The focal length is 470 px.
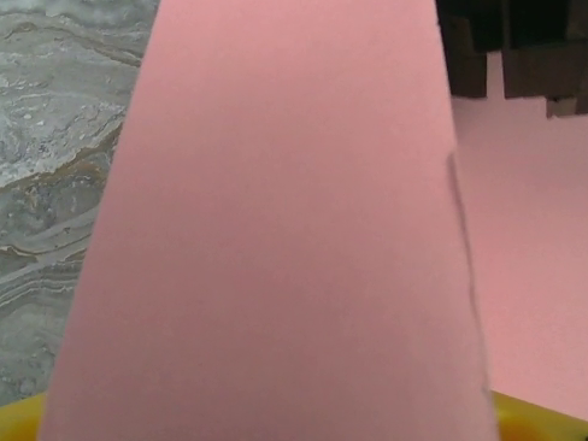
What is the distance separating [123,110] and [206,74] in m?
0.129

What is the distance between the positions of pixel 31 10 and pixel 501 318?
237 mm

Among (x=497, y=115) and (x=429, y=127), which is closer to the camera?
(x=429, y=127)

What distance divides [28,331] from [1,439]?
91mm

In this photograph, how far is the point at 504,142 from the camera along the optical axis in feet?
0.622

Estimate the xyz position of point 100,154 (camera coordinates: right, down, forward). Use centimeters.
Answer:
(-7.4, -2.5, 17.5)

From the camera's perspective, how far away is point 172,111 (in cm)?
6.8

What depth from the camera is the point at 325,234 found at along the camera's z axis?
6.1 cm

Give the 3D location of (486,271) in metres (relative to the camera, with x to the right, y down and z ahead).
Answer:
(0.064, 0.017, 0.162)

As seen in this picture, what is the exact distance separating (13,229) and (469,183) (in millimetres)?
164

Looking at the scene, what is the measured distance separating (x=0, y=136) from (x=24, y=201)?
3.4cm

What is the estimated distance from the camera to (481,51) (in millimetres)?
124

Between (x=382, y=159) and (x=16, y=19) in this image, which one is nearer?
(x=382, y=159)

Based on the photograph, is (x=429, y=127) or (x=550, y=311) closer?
(x=429, y=127)

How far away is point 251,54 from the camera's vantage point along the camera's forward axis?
73 millimetres

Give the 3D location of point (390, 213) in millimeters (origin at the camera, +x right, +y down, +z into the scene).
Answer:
(12, -1, 62)

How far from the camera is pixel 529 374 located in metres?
0.147

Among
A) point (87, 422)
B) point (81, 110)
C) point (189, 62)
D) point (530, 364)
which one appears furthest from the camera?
point (81, 110)

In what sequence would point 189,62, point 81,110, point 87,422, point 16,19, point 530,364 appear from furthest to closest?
1. point 16,19
2. point 81,110
3. point 530,364
4. point 189,62
5. point 87,422

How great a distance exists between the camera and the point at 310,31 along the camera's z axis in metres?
0.075

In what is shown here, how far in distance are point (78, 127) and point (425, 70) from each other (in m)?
0.154

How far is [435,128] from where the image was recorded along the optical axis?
67 mm

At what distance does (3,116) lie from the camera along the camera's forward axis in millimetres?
181
